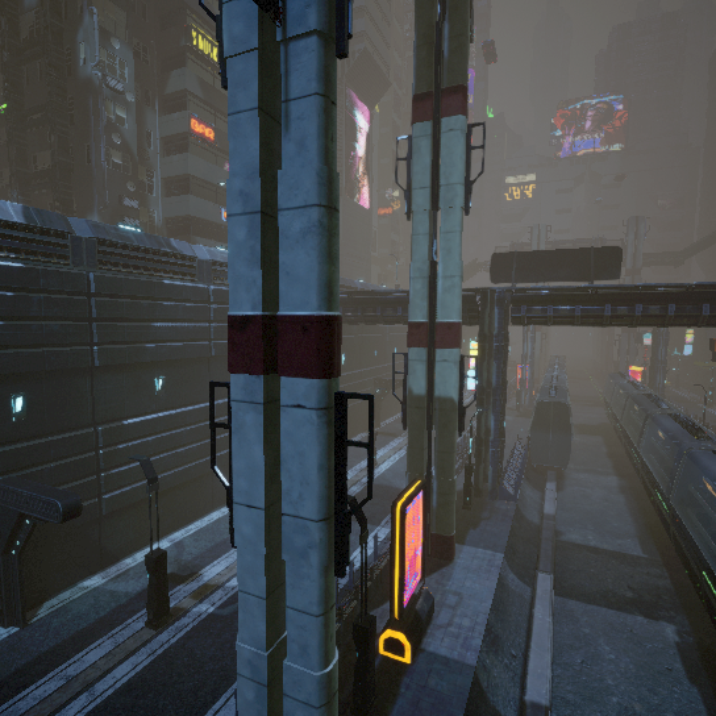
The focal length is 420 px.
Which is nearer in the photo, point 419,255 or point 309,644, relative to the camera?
point 309,644

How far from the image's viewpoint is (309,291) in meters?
7.17

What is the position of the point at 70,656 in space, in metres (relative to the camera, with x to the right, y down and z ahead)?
(-8.65, 9.01, 12.95)

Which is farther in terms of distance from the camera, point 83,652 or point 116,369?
point 116,369

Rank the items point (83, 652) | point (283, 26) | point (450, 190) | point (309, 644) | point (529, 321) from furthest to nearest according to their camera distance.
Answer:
point (529, 321), point (450, 190), point (83, 652), point (309, 644), point (283, 26)

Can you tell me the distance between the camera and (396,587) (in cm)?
1233

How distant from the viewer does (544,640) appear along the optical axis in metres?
13.7

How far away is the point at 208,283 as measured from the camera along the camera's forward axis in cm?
2227

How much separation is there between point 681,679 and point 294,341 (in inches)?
648

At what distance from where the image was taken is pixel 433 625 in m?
13.9

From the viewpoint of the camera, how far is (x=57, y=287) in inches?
608

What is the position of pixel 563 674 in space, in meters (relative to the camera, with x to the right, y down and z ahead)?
(6.66, 10.21, 13.14)

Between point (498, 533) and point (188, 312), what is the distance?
725 inches

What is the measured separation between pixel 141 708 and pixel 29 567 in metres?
7.31

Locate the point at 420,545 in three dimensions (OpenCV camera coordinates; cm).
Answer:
(219, 649, 1437)

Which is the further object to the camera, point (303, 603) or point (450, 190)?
point (450, 190)

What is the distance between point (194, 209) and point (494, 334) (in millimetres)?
24402

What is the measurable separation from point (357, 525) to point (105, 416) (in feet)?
40.5

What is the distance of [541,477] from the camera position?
30.4 metres

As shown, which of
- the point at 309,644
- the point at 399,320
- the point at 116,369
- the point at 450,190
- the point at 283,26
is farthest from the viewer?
the point at 399,320

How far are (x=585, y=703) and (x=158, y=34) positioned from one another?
4558cm

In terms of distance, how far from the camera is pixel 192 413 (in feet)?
69.2

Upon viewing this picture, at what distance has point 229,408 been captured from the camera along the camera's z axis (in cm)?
853
